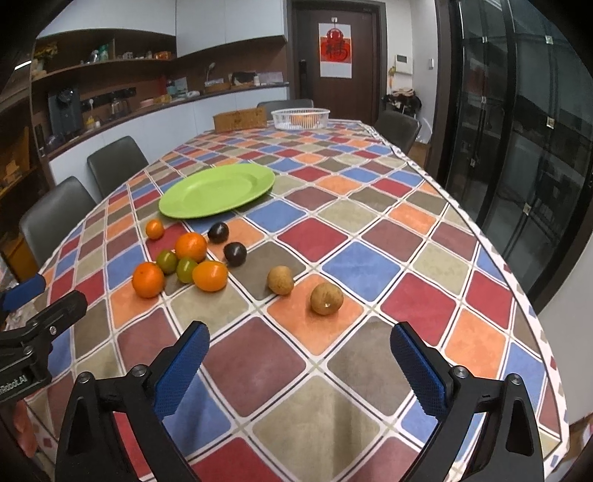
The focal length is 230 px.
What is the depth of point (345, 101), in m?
2.01
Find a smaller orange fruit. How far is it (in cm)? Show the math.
Pixel: (211, 275)
Endpoints: (208, 291), (211, 260)
Span in pixels = √((211 − 208)² + (291 − 260)²) = 31 px
True span ≈ 3.1 cm
Distance from the camera = focal length × true span ÷ span in pixels = 230 × 3.1 ÷ 31 = 23.0 cm
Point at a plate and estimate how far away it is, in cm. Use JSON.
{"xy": [217, 190], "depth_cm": 40.1}
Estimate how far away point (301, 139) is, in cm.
69.5
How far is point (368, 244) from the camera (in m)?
0.27
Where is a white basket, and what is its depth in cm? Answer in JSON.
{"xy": [287, 119], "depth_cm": 82.7}
